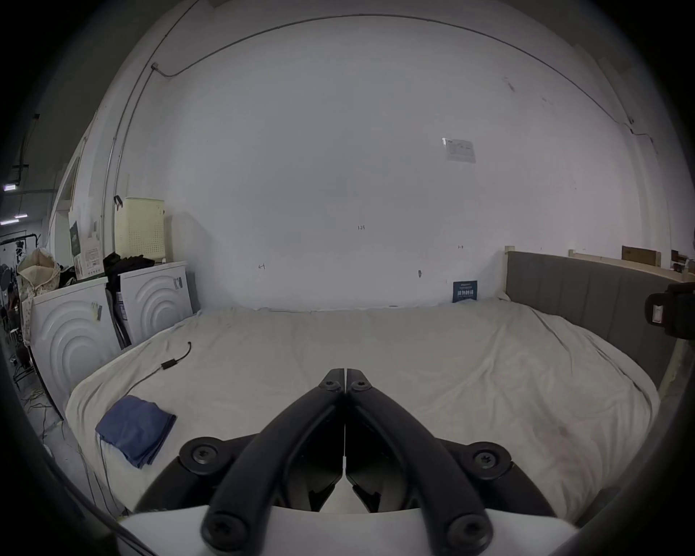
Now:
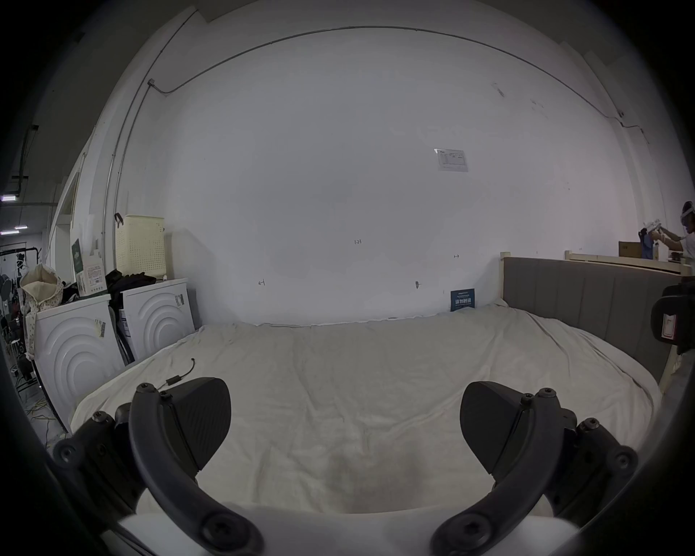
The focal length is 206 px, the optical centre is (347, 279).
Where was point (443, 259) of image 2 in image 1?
[447, 250]
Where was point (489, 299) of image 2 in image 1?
[491, 293]
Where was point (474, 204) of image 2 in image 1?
[481, 196]
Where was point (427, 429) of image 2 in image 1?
[429, 421]
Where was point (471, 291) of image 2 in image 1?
[474, 283]
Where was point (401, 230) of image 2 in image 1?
[406, 218]
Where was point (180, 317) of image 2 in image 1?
[178, 301]
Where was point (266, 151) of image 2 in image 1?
[271, 134]
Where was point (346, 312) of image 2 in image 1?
[347, 299]
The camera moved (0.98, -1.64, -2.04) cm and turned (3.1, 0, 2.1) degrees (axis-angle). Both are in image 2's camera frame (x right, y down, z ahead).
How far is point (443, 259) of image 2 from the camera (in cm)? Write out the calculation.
Match in image 1: (447, 250)
Lens distortion: too large to triangulate
Estimated depth ≈ 117.8 cm
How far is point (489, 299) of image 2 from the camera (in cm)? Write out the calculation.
Match in image 1: (491, 293)
Lens distortion: too large to triangulate
Estimated depth ≈ 117.6 cm
